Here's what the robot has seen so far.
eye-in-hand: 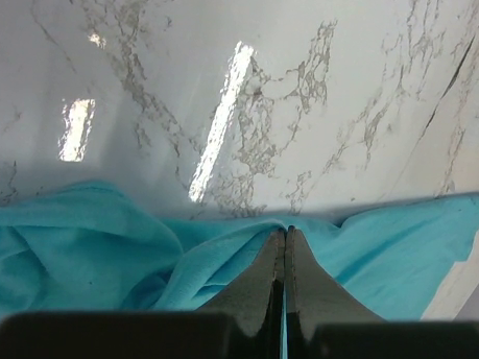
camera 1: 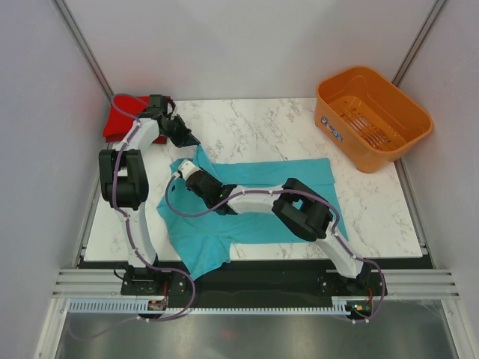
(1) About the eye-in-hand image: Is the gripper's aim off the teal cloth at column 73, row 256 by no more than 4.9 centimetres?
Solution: No.
